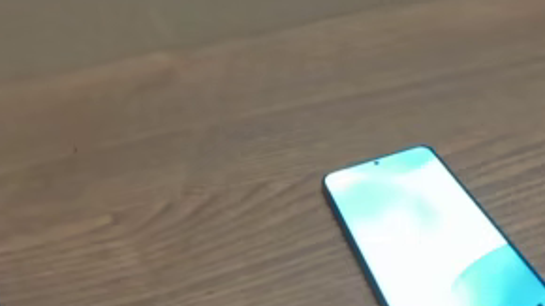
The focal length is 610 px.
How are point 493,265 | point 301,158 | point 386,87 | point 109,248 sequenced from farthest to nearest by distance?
point 386,87
point 301,158
point 109,248
point 493,265

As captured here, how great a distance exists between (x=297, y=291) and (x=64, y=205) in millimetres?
191

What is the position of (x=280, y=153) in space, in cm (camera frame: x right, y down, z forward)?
(0.7, -0.1, 43.8)

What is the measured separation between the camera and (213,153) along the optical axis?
0.46 metres

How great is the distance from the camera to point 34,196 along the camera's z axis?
1.478 ft

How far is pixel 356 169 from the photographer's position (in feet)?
1.28

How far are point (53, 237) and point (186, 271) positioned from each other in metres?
0.10

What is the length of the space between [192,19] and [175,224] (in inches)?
11.24

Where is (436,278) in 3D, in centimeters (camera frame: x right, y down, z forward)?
(8.3, 6.3, 30.9)

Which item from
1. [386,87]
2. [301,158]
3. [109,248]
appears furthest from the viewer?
[386,87]

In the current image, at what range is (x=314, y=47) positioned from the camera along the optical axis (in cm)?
57.0

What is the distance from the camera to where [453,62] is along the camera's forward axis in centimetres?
49.9

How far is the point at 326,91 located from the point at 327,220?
15.8cm

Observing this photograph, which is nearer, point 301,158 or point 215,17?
point 301,158

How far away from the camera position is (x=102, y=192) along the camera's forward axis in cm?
43.7

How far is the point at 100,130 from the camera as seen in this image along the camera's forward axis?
0.51 meters

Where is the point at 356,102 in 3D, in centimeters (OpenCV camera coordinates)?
(6.6, -4.0, 47.6)

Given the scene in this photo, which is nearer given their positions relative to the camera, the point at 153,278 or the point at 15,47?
the point at 153,278

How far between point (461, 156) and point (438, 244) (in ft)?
0.30

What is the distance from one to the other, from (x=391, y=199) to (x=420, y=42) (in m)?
0.23

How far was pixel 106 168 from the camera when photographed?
46.4 centimetres

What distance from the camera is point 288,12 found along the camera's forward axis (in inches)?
24.37
